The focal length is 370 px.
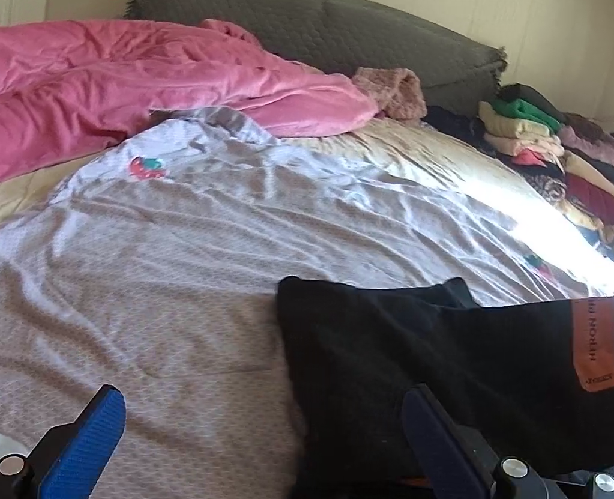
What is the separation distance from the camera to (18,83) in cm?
51.4

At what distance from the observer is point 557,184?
57.60 inches

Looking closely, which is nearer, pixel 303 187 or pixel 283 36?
pixel 303 187

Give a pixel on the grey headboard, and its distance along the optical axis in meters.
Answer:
[322,24], 1.737 meters

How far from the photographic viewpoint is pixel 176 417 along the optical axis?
0.17 metres

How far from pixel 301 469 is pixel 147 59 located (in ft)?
2.58

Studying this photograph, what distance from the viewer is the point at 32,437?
128mm

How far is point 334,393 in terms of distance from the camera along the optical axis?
0.627ft

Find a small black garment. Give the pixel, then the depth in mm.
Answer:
(430, 366), 217 mm

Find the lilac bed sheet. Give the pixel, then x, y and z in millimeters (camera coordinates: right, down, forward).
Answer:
(172, 282), at (-98, 23, 257)

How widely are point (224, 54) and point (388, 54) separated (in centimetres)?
128.9

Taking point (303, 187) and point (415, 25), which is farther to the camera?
point (415, 25)

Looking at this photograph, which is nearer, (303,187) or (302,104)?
(303,187)

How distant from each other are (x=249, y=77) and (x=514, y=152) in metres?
1.39

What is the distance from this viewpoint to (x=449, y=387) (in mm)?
209

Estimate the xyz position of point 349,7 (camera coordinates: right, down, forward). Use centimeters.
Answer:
(27.4, -133.8, 172.0)

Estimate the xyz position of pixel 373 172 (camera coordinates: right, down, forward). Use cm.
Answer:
(11.5, -13.4, 62.5)

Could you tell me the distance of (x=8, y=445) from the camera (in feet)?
0.39

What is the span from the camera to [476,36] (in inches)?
74.14

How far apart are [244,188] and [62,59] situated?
62.7 cm
